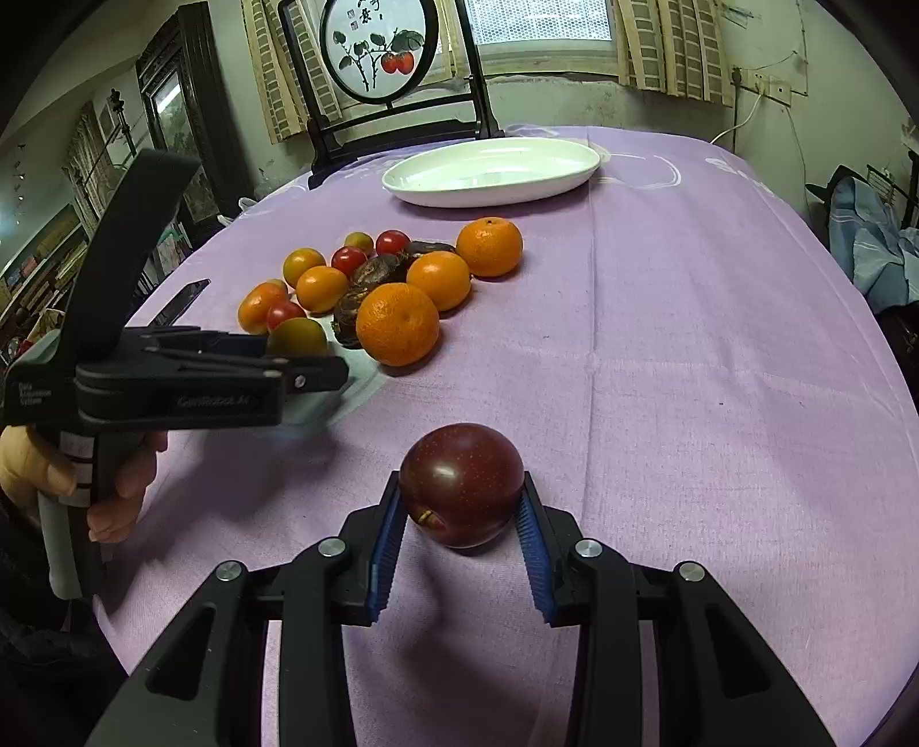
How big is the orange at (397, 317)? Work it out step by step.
Physical size ≈ 4.4 cm
Endpoints: (397, 282), (397, 365)
Size in the image = 365 - 282 = 83 px
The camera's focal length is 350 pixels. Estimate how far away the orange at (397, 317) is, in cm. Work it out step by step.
Depth = focal length * physical size / size in the image = 350 * 4.4 / 83 = 18.6 cm
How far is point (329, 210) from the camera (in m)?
0.414
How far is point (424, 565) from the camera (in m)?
0.121
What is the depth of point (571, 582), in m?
0.068
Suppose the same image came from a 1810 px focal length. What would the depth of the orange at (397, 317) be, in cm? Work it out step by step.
Depth = focal length * physical size / size in the image = 1810 * 4.4 / 83 = 96.0 cm
